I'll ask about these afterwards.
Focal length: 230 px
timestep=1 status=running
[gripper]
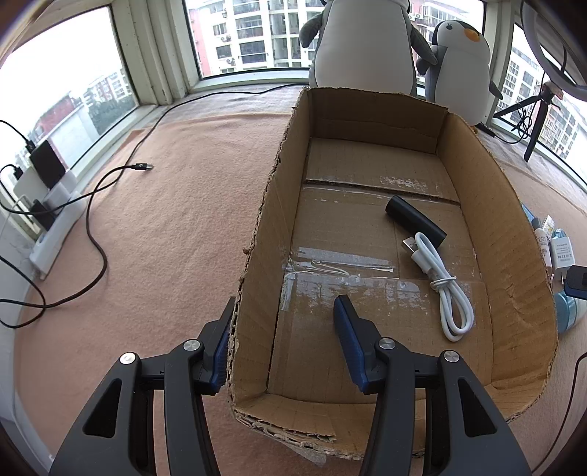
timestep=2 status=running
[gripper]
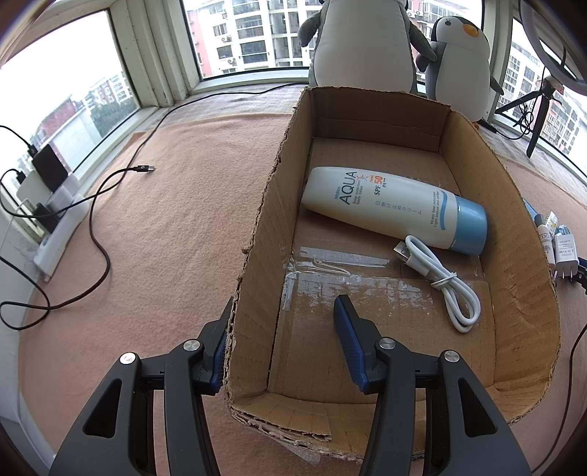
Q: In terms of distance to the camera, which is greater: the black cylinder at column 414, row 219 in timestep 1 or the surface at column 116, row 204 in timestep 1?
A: The surface at column 116, row 204 in timestep 1 is more distant.
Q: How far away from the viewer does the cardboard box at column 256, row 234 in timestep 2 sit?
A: Close to 9.1 cm.
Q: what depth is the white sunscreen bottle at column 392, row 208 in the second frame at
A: Approximately 13.6 cm.
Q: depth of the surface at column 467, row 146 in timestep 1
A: Somewhere near 15.1 cm.
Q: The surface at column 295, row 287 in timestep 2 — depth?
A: Maybe 13.6 cm.
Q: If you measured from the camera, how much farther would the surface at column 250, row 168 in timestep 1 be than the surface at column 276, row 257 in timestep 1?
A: Around 9.5 cm deeper.
